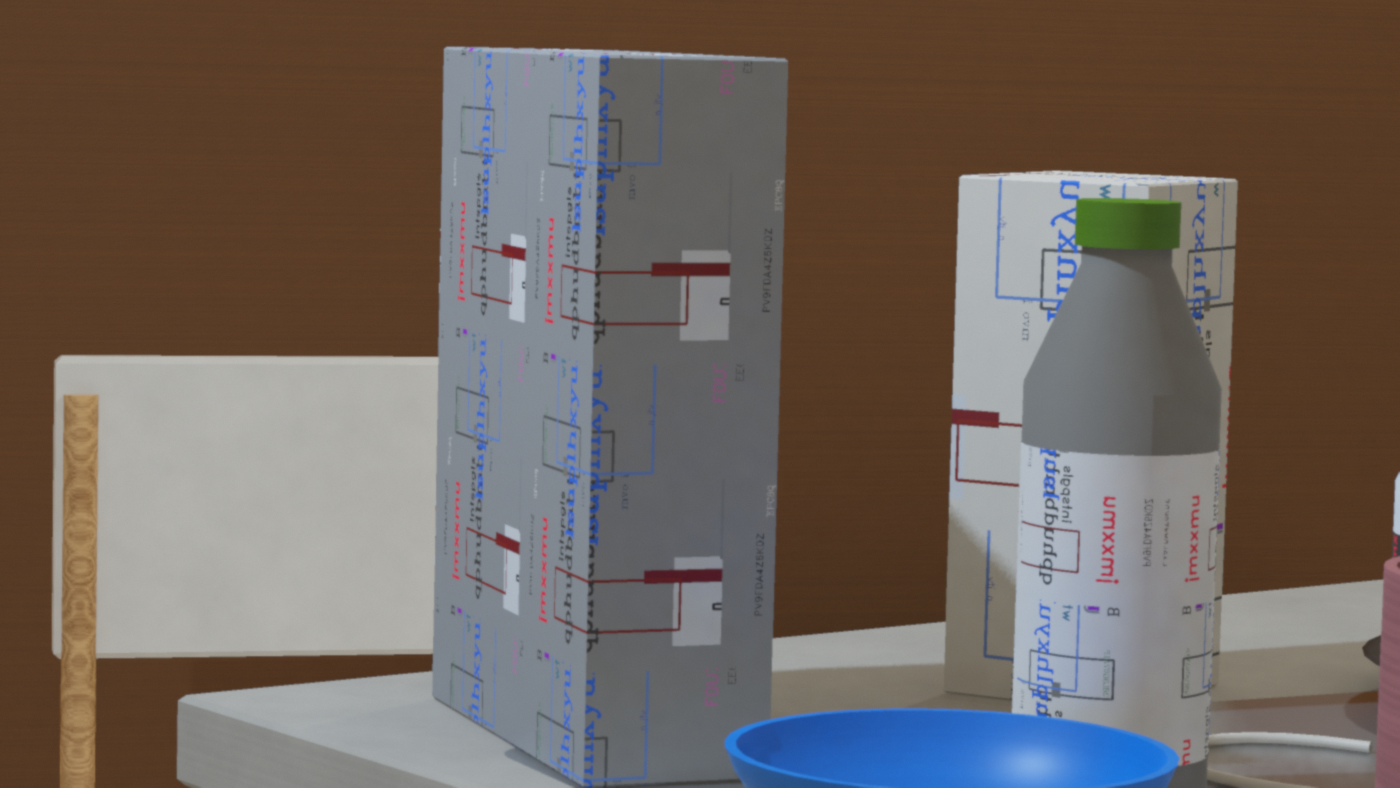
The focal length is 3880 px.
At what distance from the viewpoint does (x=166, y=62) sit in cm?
380.0

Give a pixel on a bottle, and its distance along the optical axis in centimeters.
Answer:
(1121, 495), 109.0 centimeters

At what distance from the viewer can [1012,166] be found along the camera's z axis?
4.01m

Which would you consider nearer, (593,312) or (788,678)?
(593,312)

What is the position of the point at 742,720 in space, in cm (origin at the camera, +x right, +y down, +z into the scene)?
(1.2, 9.6, 114.0)

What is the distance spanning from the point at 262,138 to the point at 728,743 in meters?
2.84

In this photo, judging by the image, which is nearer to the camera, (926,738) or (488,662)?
(926,738)

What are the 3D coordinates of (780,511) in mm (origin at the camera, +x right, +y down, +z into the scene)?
(83, 121, 3989)

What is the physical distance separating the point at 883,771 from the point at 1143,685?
0.08 metres

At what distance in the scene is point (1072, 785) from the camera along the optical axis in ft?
3.52

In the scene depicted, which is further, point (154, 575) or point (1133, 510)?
point (154, 575)

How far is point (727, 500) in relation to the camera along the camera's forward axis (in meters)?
1.13

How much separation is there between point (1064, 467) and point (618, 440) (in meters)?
0.13

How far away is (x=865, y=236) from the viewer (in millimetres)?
3981

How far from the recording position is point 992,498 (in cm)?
128.7

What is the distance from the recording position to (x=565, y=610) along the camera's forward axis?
1.14 m

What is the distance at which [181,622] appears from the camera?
3.15 m

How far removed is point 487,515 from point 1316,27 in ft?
9.78
